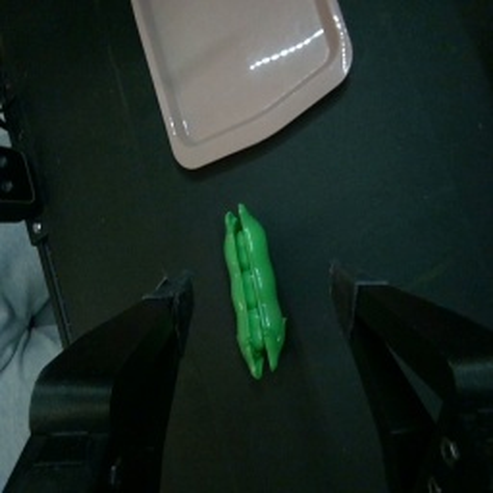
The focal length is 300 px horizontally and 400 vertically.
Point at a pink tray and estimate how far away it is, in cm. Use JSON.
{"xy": [228, 76], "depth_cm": 24.9}
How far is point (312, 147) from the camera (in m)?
0.24
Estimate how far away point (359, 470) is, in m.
0.22
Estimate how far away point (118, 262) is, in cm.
26.9
